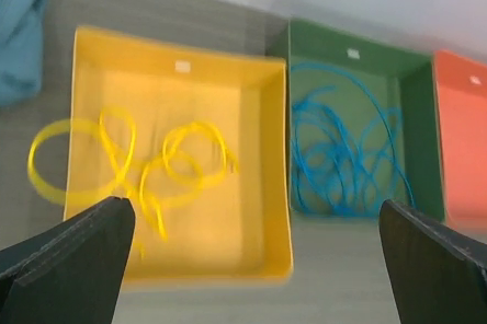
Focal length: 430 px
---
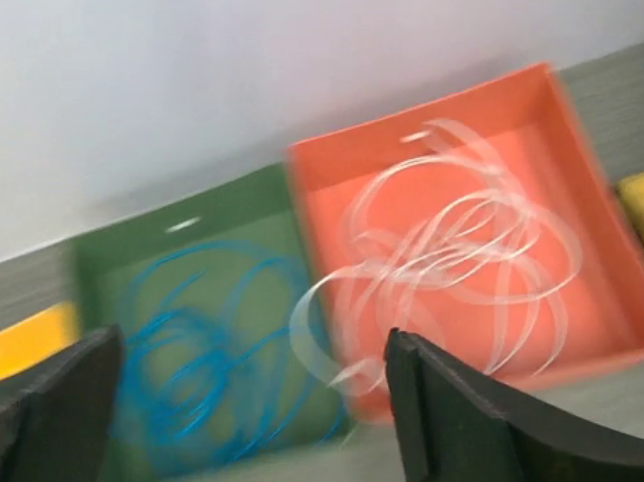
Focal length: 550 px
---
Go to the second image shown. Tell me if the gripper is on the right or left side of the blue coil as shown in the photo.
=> Right.
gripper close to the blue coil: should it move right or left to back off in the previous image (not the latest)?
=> Left.
